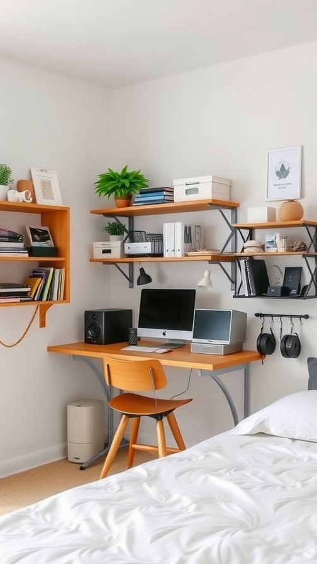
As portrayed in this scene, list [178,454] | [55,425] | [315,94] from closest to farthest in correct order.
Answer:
[178,454]
[315,94]
[55,425]

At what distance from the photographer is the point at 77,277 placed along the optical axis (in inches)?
187

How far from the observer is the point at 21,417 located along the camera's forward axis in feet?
14.3

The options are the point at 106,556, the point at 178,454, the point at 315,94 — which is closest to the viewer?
the point at 106,556

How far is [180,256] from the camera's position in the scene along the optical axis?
13.9ft

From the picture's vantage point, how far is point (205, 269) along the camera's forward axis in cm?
449

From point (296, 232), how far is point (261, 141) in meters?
0.66

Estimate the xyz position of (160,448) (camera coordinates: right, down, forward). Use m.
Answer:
(0.01, 0.98, 3.78)

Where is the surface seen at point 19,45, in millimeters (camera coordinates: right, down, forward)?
(-861, -1463, 3969)

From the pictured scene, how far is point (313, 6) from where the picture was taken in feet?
11.1

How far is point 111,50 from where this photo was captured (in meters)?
4.06

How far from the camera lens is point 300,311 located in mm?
4037

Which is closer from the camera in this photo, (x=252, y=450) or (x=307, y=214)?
(x=252, y=450)

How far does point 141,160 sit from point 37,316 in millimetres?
1403

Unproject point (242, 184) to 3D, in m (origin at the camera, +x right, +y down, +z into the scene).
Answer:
(0.56, -0.65, 4.27)

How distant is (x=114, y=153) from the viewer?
4.99 m

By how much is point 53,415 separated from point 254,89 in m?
2.64

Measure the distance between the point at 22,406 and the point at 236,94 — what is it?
8.34ft

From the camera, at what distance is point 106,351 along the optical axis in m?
4.30

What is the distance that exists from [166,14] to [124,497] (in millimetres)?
2518

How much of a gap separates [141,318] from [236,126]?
1.48m

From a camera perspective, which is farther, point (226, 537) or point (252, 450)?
point (252, 450)

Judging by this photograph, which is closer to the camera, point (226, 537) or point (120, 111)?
point (226, 537)
